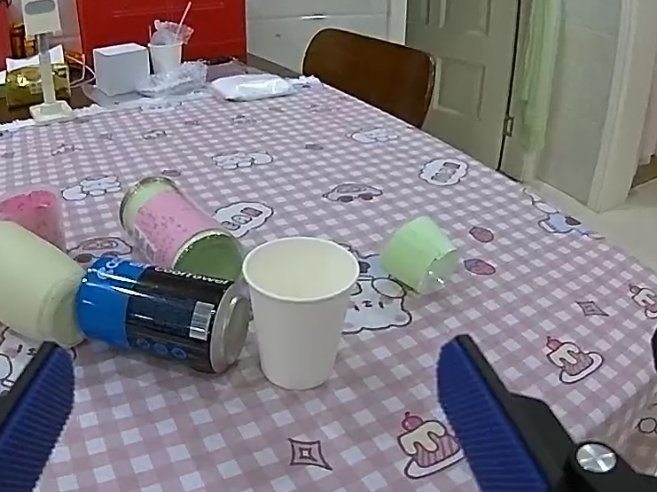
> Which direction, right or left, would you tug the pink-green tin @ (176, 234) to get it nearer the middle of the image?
right
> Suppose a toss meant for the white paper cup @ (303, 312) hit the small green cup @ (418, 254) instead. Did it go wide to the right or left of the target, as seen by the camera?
right
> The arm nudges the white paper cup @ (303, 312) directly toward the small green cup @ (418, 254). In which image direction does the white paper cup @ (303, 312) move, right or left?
right
